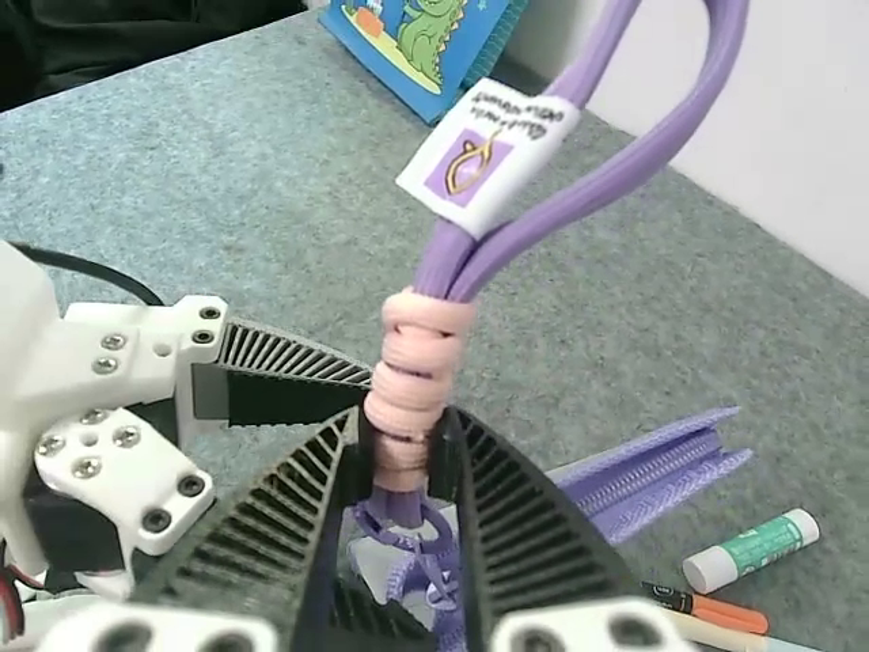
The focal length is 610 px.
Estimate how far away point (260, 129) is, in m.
0.594
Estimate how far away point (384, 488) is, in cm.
12.4
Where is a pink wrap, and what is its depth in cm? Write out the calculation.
Location: (408, 394)
Edge pixels: (371, 382), (449, 402)
Size in the image = √((449 − 371)² + (402 − 382)²) = 81 px
True size ≈ 1.6 cm
Depth = focal length × true size / size in the image = 610 × 1.6 / 81 = 12.0 cm
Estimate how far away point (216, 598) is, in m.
0.078
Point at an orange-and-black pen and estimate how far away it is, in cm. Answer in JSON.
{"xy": [706, 606], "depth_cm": 33.7}
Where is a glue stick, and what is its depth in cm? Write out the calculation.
Location: (754, 549)
Edge pixels: (686, 581), (815, 521)
Size in the image = √((815 − 686)² + (581 − 521)²) = 142 px
True size ≈ 8.6 cm
Depth = focal length × true size / size in the image = 610 × 8.6 / 142 = 36.9 cm
